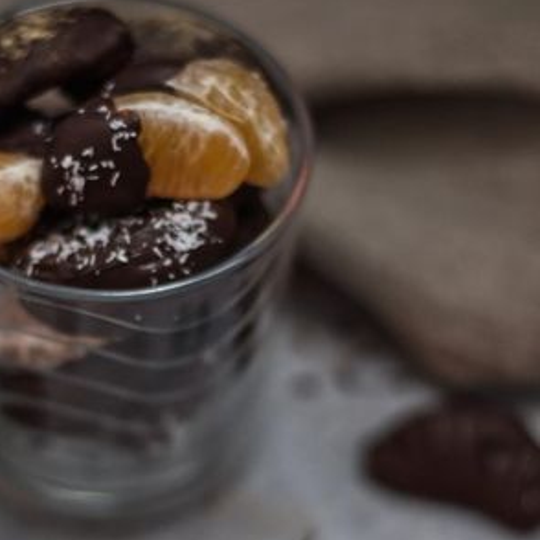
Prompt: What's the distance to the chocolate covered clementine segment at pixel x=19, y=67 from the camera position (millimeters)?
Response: 426 millimeters

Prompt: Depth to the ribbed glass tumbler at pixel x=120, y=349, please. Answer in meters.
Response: 0.439 meters

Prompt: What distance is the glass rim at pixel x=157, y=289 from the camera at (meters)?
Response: 0.422 meters

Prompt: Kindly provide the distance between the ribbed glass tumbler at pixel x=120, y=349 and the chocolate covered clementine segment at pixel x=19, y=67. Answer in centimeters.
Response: 5.4 centimeters

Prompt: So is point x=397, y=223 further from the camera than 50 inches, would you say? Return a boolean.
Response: False

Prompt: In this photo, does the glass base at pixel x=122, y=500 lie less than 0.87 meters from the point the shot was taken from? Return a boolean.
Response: True

